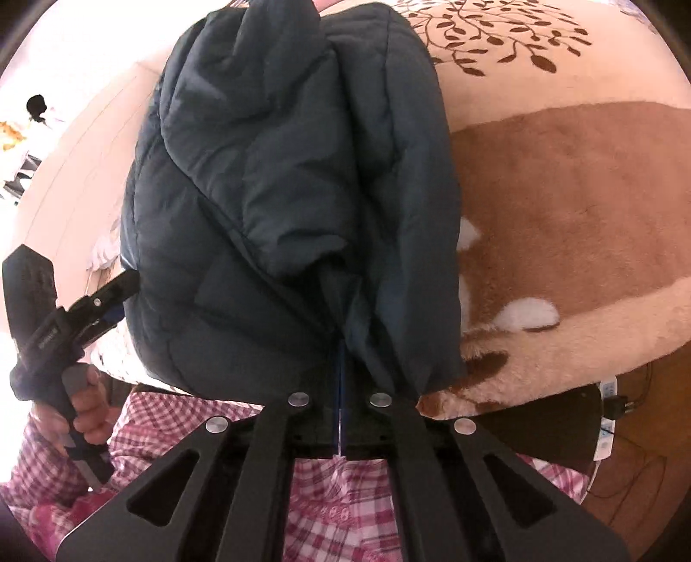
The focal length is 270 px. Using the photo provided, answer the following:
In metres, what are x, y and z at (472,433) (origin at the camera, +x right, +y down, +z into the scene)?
(0.038, 0.043, 0.062)

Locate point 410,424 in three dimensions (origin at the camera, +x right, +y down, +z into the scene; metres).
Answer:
(0.019, 0.040, 0.067)

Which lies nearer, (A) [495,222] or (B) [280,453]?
(B) [280,453]

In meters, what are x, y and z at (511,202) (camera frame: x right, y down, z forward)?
(0.093, -0.044, 0.121)

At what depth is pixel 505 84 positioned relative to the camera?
135 millimetres

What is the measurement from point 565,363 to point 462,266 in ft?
0.25

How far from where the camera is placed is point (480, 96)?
0.14 m

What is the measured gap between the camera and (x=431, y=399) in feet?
0.40

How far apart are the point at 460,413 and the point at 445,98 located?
0.22 m

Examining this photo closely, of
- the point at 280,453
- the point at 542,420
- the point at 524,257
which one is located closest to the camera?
the point at 280,453

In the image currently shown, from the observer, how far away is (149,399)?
1.107ft

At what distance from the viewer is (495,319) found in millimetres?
114

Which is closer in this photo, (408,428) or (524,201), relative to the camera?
(408,428)

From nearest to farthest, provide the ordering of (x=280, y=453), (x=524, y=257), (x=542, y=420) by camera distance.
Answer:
1. (x=280, y=453)
2. (x=542, y=420)
3. (x=524, y=257)

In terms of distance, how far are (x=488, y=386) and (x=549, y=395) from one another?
0.111ft

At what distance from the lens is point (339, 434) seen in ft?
0.23

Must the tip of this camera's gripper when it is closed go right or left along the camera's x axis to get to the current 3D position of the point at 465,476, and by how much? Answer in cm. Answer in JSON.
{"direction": "right", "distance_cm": 3.0}

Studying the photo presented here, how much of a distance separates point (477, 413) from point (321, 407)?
8.1 cm

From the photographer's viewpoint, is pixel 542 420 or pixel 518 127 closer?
pixel 542 420

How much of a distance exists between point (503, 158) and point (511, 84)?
88 mm

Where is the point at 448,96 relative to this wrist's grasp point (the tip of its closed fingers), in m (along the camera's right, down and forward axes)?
(0.083, -0.184, 0.031)

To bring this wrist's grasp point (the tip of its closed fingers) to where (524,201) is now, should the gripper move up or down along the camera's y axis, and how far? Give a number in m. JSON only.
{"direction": "up", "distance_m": 0.081}

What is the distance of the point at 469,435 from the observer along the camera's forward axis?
2.40 inches

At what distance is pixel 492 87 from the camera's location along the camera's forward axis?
14.1cm

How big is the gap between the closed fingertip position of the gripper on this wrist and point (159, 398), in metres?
0.40

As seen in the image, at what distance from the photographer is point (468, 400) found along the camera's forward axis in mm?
110
